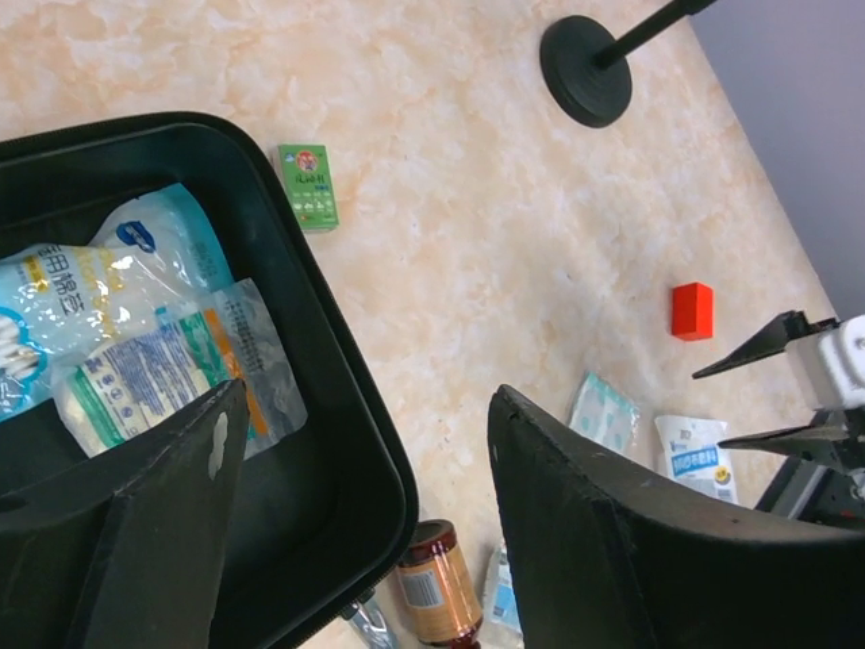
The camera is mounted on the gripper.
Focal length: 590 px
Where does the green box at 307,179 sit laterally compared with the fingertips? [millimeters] left: 37
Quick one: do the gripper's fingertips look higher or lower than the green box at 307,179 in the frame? lower
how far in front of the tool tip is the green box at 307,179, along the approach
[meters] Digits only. 0.243
